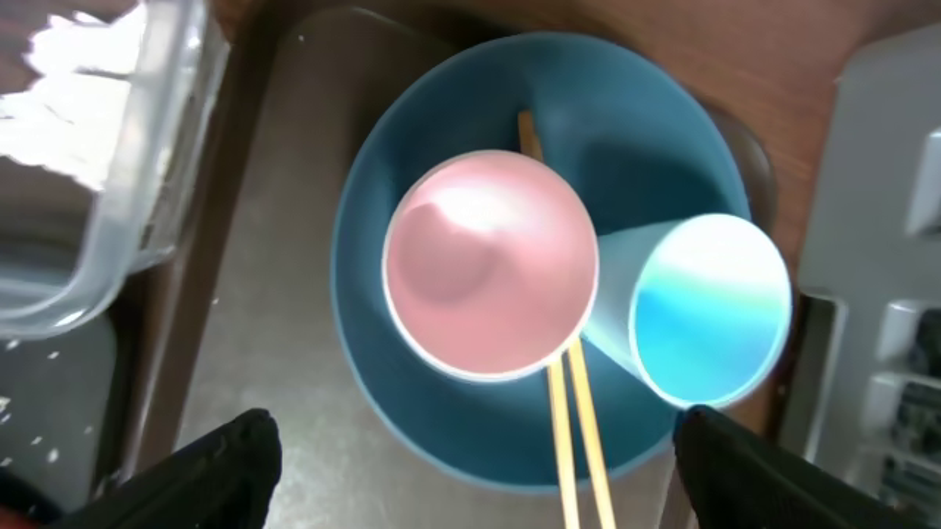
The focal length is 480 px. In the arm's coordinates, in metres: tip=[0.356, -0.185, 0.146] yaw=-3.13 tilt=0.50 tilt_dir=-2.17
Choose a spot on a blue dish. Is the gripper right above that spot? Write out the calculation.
Blue dish: pixel (443, 397)
Spot straight below the gripper: (413, 359)
Gap right in the picture ≈ 0.028 m
Gap up in the picture ≈ -0.038 m
Picture right, in the arm's axes = (cos(yaw), sin(yaw)) = (cos(-3.13), sin(-3.13)) = (-1.000, -0.012)
Picture up, in the arm's axes = (-sin(yaw), cos(yaw)) = (0.012, -1.000)
Move = gap right · picture right + gap up · picture up = 0.028 · (-1.000, -0.012) + (-0.038) · (0.012, -1.000) = (-0.028, 0.038) m
Goal = tip + move = (0.356, -0.185) + (-0.028, 0.038) = (0.328, -0.147) m
Distance to move = √((-0.028)² + 0.038²) = 0.047 m
Lined up (within 0.02 m)? 0.047 ≥ 0.02, so no
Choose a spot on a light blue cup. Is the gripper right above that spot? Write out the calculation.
Light blue cup: pixel (706, 310)
Spot straight below the gripper: (413, 359)
Gap right in the picture ≈ 0.144 m
Gap up in the picture ≈ 0.006 m
Picture right, in the arm's axes = (cos(yaw), sin(yaw)) = (cos(-3.13), sin(-3.13)) = (-1.000, -0.012)
Picture up, in the arm's axes = (-sin(yaw), cos(yaw)) = (0.012, -1.000)
Move = gap right · picture right + gap up · picture up = 0.144 · (-1.000, -0.012) + 0.006 · (0.012, -1.000) = (-0.144, -0.008) m
Goal = tip + move = (0.356, -0.185) + (-0.144, -0.008) = (0.212, -0.193) m
Distance to move = √((-0.144)² + (-0.008)²) = 0.144 m
Lined up (within 0.02 m)? 0.144 ≥ 0.02, so no
